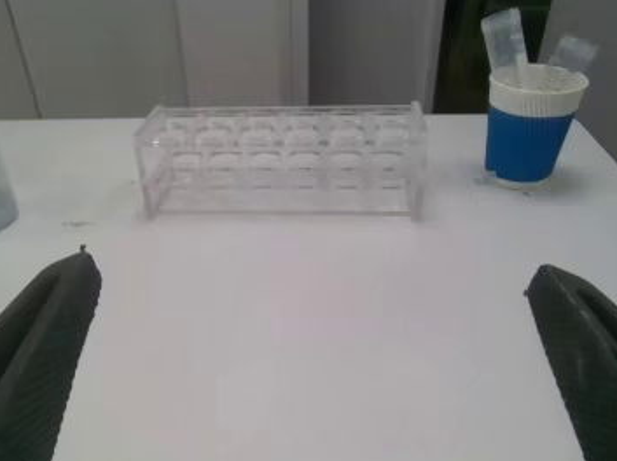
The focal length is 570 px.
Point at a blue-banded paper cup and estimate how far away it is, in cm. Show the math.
Location: (528, 112)
Endpoints: (533, 186), (540, 66)
Size in pixels = √((540 - 533)² + (186 - 66)²) = 120 px
Real size ≈ 10.4 cm
Distance = focal length · real size / size in pixels = 570 · 10.4 / 120 = 49.4 cm
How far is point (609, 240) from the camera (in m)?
0.434
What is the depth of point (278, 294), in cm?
40.2
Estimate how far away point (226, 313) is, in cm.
38.7
